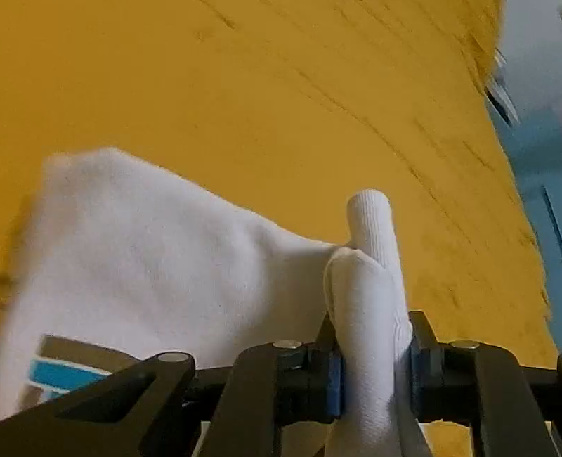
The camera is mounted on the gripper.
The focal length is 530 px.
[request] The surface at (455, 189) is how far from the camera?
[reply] Around 70.7 centimetres.
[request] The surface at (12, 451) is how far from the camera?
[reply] Around 6.7 centimetres.
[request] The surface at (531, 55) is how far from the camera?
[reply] Around 180.9 centimetres.
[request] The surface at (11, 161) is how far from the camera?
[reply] Around 24.3 centimetres.
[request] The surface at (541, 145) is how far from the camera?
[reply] Around 186.5 centimetres.
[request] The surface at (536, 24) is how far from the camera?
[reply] Around 170.4 centimetres.
